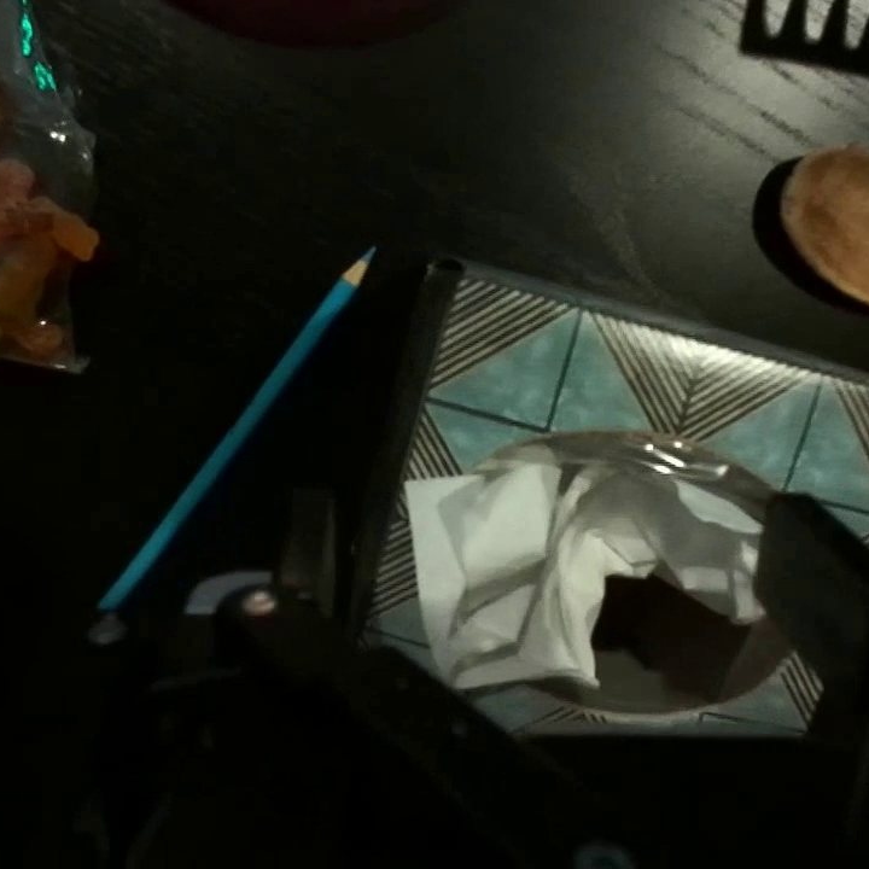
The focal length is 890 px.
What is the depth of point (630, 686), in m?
0.213
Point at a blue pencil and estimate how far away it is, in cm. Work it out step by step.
Pixel: (330, 309)
Edge pixels: (107, 610), (374, 251)
Apparent size = sqrt((374 - 107)^2 + (610 - 251)^2) = 447 px
Physical size: about 16.8 cm
Depth = focal length * physical size / apparent size = 890 * 16.8 / 447 = 33.4 cm
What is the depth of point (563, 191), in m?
0.309
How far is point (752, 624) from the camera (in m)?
0.210
